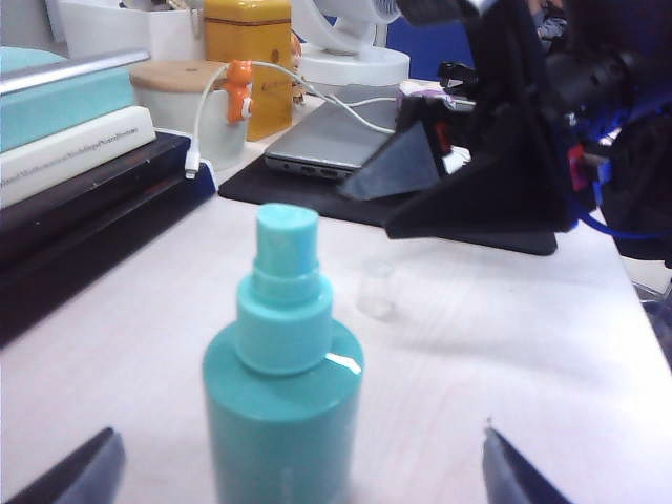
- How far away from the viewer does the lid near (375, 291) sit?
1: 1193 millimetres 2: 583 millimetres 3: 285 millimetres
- 3
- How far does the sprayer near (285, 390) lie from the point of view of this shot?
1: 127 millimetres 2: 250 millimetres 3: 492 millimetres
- 1
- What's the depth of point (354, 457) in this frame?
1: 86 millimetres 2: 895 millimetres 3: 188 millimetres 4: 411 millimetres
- 3
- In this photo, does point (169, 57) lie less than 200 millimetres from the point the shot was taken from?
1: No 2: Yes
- 1
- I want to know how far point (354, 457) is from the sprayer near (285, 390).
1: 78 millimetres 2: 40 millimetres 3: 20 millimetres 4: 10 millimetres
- 1
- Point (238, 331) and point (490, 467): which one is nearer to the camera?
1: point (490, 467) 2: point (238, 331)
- 1
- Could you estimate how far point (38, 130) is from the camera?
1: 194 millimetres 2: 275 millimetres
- 2
